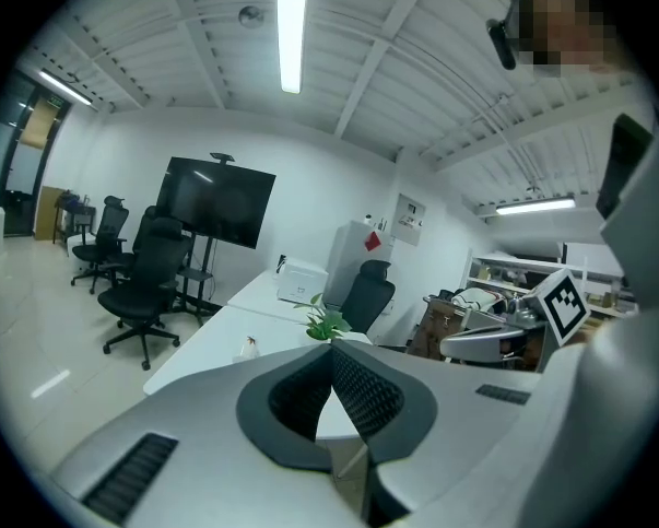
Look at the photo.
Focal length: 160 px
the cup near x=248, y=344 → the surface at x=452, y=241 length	3.12 m.
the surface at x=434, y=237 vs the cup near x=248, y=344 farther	The surface at x=434, y=237.
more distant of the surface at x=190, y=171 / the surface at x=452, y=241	The surface at x=452, y=241.
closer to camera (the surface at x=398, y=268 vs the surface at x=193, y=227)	The surface at x=193, y=227.
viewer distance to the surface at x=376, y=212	2.09 m.
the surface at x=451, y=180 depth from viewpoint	2.19 m.
